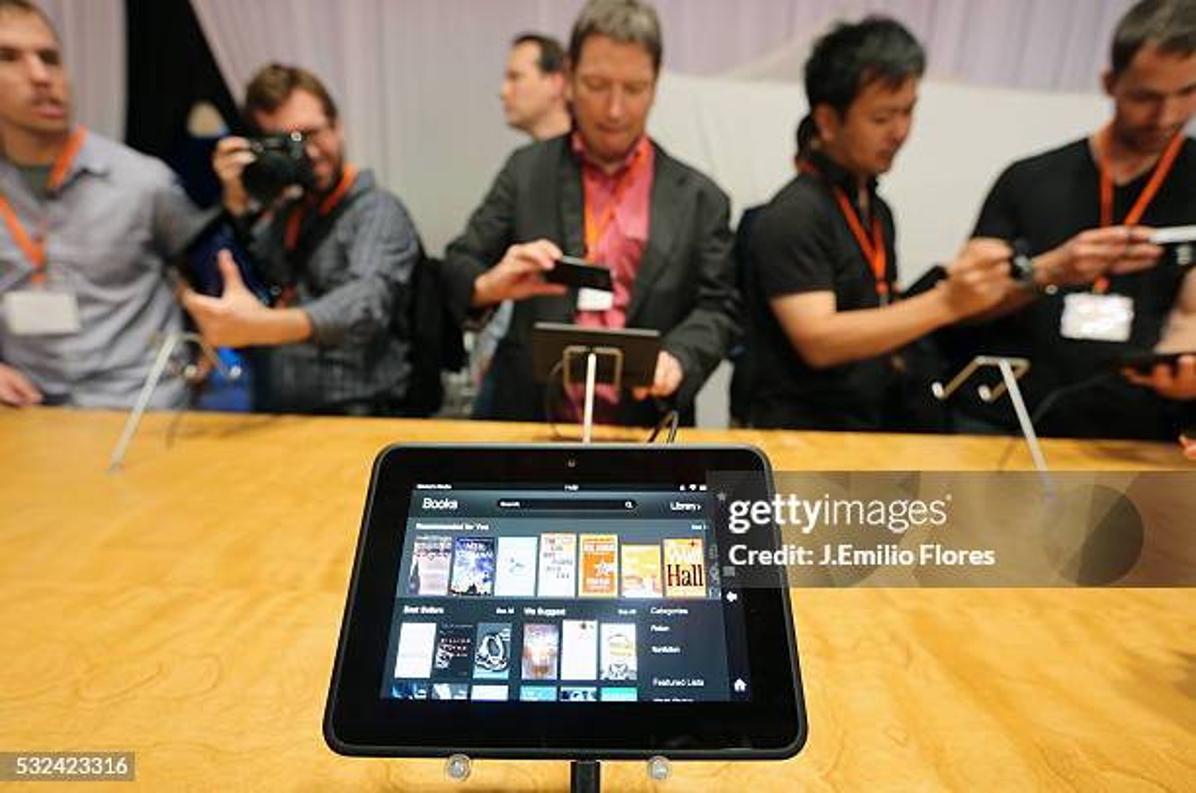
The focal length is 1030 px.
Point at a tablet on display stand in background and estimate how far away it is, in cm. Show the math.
Location: (593, 360)
Endpoints: (532, 358), (655, 362)
Span in the image = √((655 - 532)² + (362 - 358)²) = 123 px
Actual span ≈ 18.5 cm
Distance from the camera = focal length × actual span / span in the image = 1030 × 18.5 / 123 = 154.9 cm
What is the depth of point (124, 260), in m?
2.225
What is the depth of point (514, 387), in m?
2.157
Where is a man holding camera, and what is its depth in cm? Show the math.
Location: (311, 260)
Endpoints: (276, 65), (339, 413)
Span in the image = √((339 - 276)² + (413 - 65)²) = 354 px
Actual span ≈ 75.4 cm
Distance from the camera = focal length × actual span / span in the image = 1030 × 75.4 / 354 = 219.4 cm
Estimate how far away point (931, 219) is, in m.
2.853
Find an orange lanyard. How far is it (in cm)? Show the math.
Location: (1142, 196)
Endpoints: (1093, 288), (1177, 135)
Span in the image = √((1177 - 1093)² + (288 - 135)²) = 175 px
Actual span ≈ 34.2 cm
Distance from the camera = focal length × actual span / span in the image = 1030 × 34.2 / 175 = 201.3 cm
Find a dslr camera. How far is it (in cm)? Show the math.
Location: (276, 166)
Endpoints: (247, 192), (303, 141)
Span in the image = √((303 - 247)² + (192 - 141)²) = 76 px
Actual span ≈ 15.3 cm
Distance from the camera = focal length × actual span / span in the image = 1030 × 15.3 / 76 = 207.4 cm
